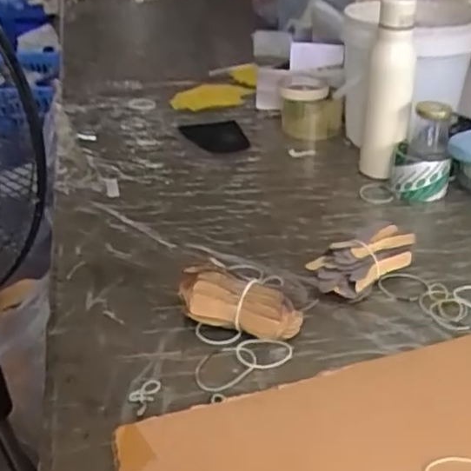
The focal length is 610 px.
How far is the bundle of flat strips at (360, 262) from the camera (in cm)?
67.5
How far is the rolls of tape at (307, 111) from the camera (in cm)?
106.2
